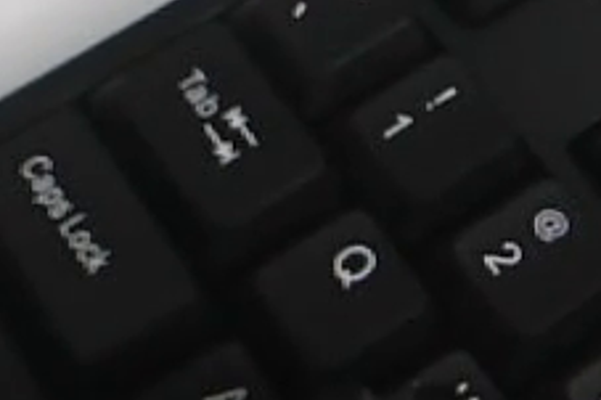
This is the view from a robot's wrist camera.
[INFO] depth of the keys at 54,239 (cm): 14
